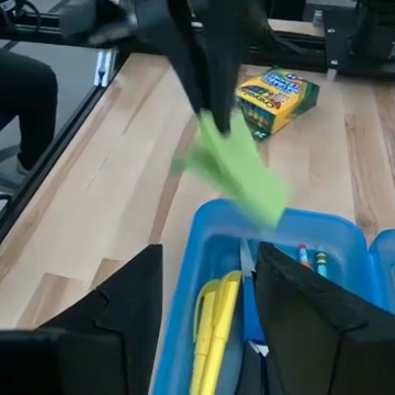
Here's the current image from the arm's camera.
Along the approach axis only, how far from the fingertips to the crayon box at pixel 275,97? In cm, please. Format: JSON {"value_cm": 35}
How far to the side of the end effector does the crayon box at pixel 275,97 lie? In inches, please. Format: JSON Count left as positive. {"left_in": -4}
